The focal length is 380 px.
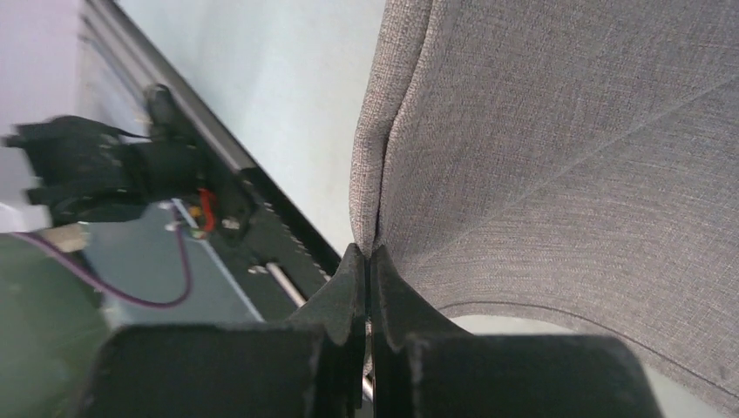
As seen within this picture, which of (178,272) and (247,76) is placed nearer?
(247,76)

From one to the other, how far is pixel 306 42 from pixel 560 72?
20.6 centimetres

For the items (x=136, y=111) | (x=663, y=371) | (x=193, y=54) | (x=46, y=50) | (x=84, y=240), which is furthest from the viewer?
(x=84, y=240)

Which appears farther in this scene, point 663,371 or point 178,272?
point 178,272

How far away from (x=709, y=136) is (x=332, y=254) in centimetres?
25.7

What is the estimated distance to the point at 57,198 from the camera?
0.29 meters

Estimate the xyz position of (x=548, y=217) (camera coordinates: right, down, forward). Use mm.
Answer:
(90, 4, 192)

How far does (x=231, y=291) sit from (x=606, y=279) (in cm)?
37.8

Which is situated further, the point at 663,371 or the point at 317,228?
the point at 317,228

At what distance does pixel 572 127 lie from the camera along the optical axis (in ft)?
0.53

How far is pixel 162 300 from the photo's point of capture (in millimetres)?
558

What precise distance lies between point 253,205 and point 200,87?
13.6 cm

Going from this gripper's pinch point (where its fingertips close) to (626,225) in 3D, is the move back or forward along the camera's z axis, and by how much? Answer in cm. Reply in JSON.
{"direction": "forward", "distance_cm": 3.4}

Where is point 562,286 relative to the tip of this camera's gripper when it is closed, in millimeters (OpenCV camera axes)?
(106, 25, 56)

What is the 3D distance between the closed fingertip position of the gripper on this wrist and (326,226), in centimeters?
17.9

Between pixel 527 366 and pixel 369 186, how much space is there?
0.301 feet

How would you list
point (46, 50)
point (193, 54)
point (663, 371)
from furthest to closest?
point (46, 50) > point (193, 54) > point (663, 371)

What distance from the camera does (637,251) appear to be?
185 millimetres

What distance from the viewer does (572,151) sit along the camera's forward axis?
173 millimetres

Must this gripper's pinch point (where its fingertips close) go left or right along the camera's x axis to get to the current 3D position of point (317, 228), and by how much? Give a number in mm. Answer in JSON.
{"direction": "left", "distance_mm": 47}

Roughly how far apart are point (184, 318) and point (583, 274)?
512 mm

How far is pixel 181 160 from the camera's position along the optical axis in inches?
14.97

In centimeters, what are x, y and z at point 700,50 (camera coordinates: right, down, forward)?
(12.9, -6.2, 14.7)

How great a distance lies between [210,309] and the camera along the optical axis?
47.5 cm

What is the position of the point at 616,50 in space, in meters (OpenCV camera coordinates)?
(0.095, -0.062, 0.145)

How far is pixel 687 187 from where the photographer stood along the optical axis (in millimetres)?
168

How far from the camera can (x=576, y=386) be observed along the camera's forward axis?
30 mm
